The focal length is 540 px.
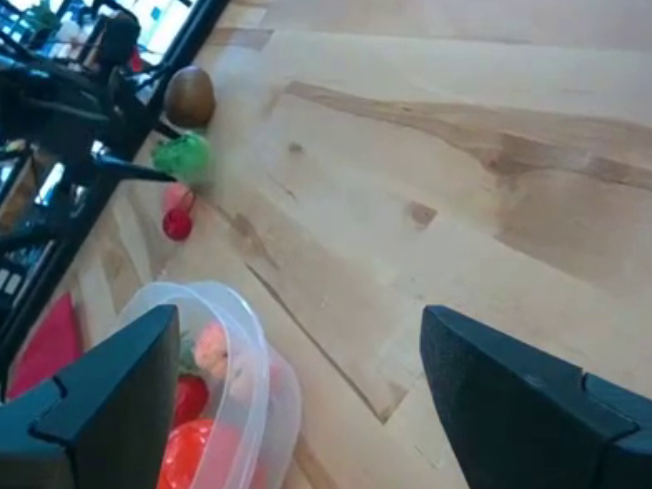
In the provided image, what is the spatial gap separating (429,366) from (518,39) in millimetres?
218

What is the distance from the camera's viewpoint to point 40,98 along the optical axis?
0.386 metres

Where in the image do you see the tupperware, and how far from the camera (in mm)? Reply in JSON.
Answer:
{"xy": [235, 388], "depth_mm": 228}

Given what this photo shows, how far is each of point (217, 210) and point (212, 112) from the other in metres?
0.150

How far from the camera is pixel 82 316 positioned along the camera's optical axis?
564 mm

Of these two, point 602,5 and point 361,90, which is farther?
point 361,90

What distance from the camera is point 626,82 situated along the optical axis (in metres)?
0.218

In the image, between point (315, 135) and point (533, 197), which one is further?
point (315, 135)

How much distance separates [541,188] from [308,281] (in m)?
0.132

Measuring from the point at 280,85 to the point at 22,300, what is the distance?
1.697ft

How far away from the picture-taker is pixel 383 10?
0.379 m

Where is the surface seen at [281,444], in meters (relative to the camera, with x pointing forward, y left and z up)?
(0.244, 0.020, -0.090)

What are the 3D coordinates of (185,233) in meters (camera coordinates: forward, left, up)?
(0.452, 0.120, 0.009)

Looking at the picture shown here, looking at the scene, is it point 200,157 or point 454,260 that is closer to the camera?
point 454,260

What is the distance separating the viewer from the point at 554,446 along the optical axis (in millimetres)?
73

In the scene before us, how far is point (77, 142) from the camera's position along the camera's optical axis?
1.365 feet

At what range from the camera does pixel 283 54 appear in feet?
1.553

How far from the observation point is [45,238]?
69.0 cm
